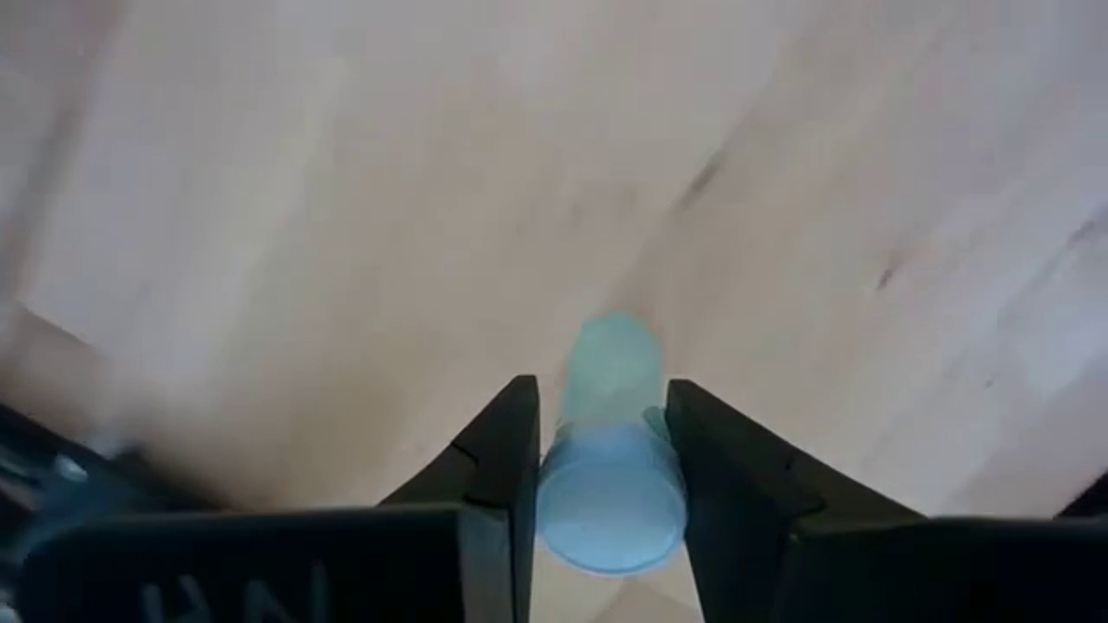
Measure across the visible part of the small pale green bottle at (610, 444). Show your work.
True span ≈ 1.9 cm
Edges: (553, 444), (670, 444)
Span in the image = 670 - 553 = 117 px
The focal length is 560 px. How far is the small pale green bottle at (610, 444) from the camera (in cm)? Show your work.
Distance from the camera = focal length · true span / span in the image = 560 · 1.9 / 117 = 9.1 cm
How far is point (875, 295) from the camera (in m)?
0.236
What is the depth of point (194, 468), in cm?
29.1
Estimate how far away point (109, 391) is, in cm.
28.2
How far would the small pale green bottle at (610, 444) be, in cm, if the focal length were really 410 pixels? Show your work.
Distance from the camera = focal length · true span / span in the image = 410 · 1.9 / 117 = 6.7 cm
